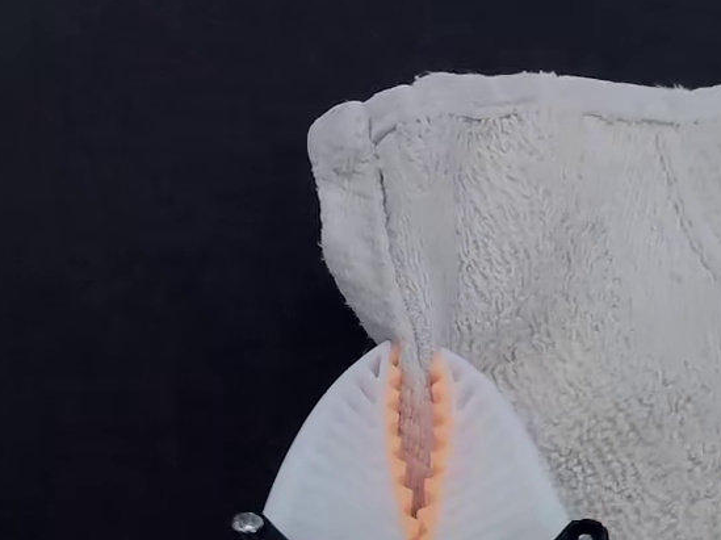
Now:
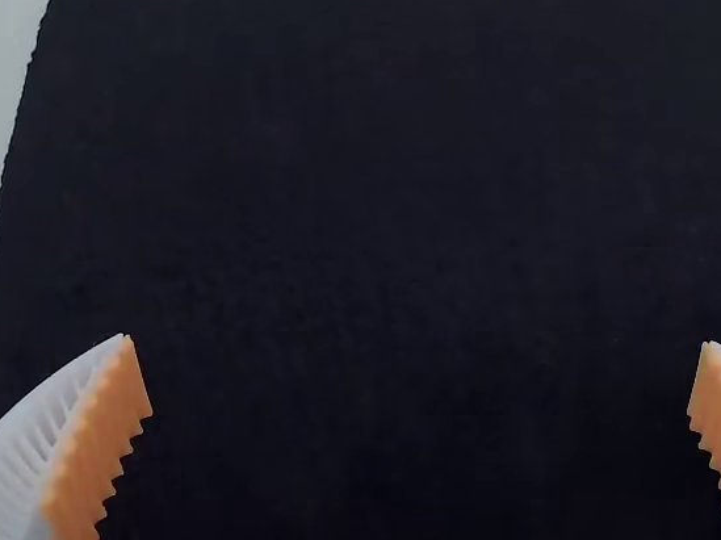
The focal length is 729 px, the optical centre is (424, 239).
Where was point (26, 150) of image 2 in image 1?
out of view
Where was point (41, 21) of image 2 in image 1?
out of view
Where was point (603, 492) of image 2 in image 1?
out of view
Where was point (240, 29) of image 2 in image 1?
out of view
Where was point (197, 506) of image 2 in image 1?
out of view
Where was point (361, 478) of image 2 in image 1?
out of view
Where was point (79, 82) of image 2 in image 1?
out of view
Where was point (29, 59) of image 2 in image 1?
out of view
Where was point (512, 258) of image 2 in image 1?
out of view
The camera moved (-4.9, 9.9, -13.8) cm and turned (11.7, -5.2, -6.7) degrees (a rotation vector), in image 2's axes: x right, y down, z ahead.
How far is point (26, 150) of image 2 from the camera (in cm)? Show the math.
Same point in image 1: out of view, so can't triangulate
Depth ~ 26.9 cm
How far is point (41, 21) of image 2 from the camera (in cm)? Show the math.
Same point in image 1: out of view, so can't triangulate
Depth ~ 32.1 cm
